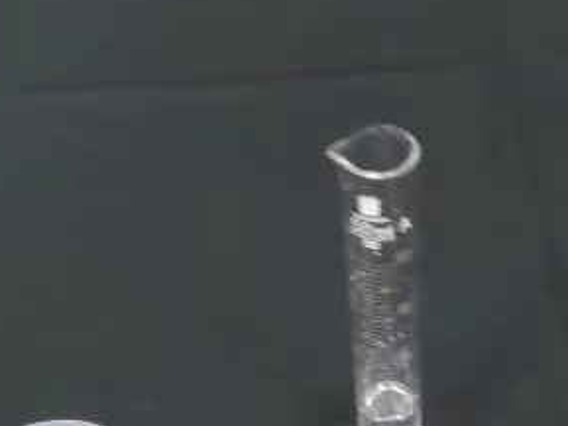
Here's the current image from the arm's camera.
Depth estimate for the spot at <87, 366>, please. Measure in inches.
Roughly 23.8in from the viewpoint.
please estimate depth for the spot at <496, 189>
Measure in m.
Somewhere near 0.669m.
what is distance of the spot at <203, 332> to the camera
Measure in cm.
I'd estimate 61.3cm.
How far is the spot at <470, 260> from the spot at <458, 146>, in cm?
The distance is about 9.3cm.
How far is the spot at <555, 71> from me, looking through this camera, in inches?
Its depth is about 29.2in.
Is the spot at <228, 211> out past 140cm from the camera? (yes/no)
No.
